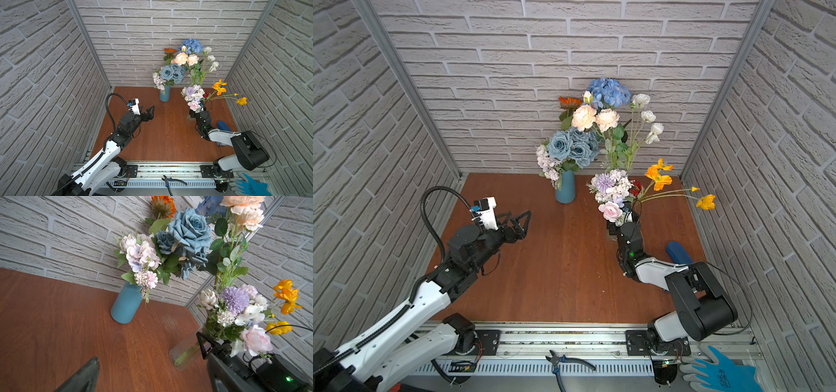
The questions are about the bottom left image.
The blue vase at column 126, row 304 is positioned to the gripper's left.
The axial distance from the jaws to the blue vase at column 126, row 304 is 30 centimeters.
